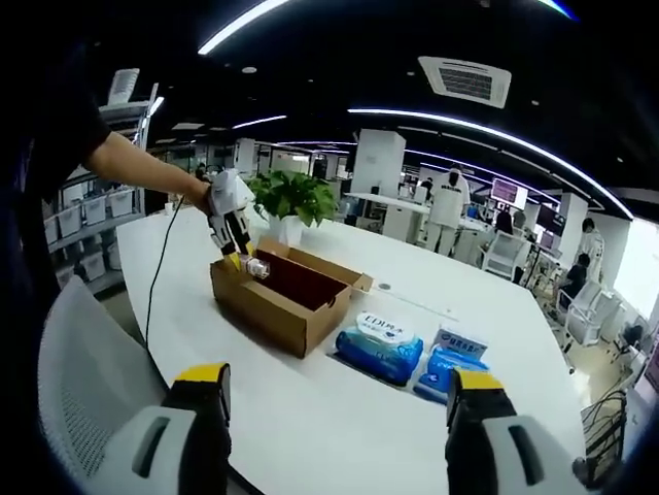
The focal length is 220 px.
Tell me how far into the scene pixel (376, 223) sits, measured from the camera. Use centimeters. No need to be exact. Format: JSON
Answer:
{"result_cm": 457}
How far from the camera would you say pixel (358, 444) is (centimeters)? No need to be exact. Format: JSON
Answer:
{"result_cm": 22}
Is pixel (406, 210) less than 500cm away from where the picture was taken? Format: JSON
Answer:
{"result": true}
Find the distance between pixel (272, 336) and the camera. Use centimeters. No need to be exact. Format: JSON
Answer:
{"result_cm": 38}
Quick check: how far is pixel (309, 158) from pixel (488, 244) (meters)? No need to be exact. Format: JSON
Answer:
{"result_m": 5.06}
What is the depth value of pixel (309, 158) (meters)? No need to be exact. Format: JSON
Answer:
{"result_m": 5.50}
